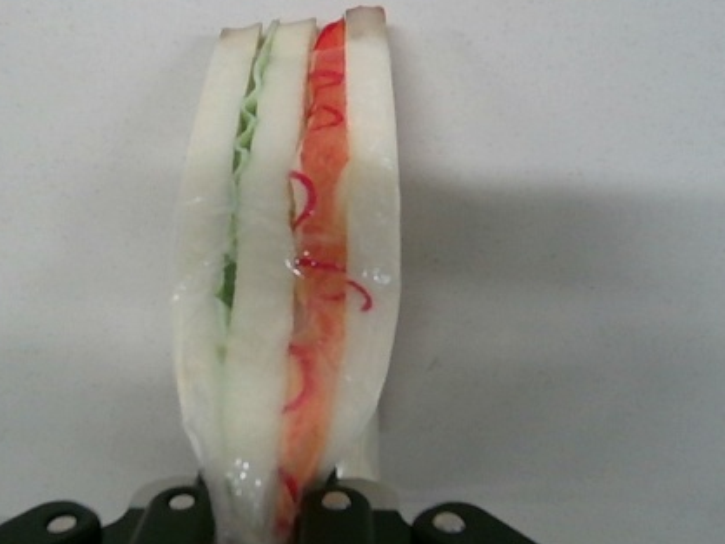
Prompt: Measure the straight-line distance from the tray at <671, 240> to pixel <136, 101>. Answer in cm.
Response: 17.4 cm.

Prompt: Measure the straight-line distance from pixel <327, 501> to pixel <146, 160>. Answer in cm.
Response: 13.1 cm.

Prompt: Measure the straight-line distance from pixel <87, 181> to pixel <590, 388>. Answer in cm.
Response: 17.9 cm.

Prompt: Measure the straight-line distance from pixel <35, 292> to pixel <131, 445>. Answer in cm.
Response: 6.3 cm.

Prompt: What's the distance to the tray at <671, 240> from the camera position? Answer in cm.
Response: 21.9 cm.

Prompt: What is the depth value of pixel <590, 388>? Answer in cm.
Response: 23.4 cm.

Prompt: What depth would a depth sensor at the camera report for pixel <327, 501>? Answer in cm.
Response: 12.0 cm.

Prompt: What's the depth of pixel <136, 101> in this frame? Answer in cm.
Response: 20.2 cm.

